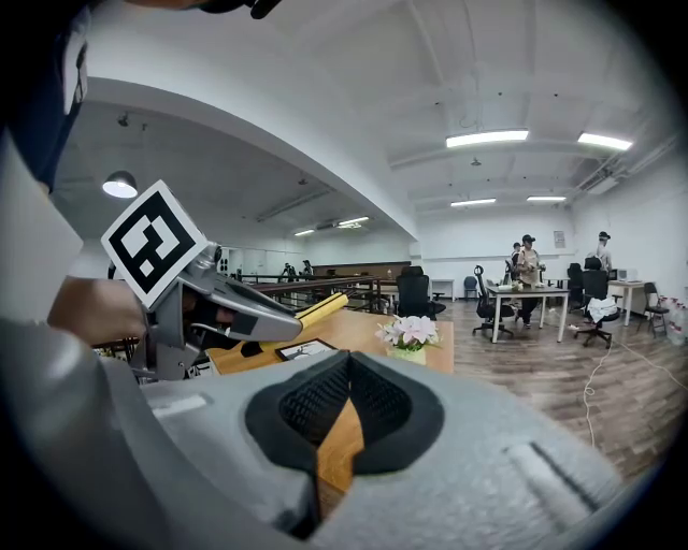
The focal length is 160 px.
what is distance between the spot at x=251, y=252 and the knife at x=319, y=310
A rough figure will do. 571 cm
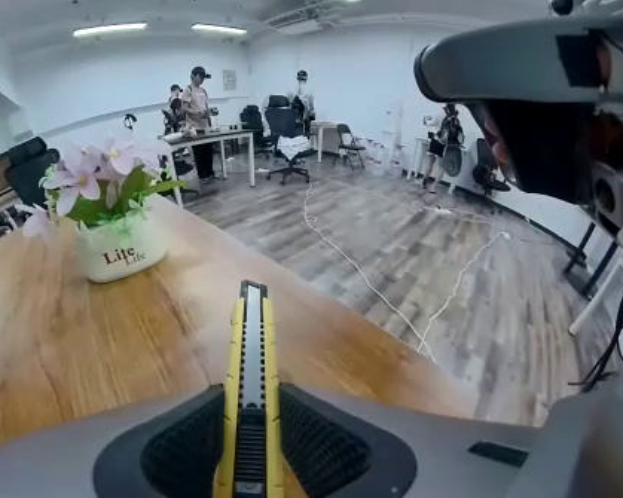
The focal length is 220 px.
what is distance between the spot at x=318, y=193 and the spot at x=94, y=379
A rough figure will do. 301 cm
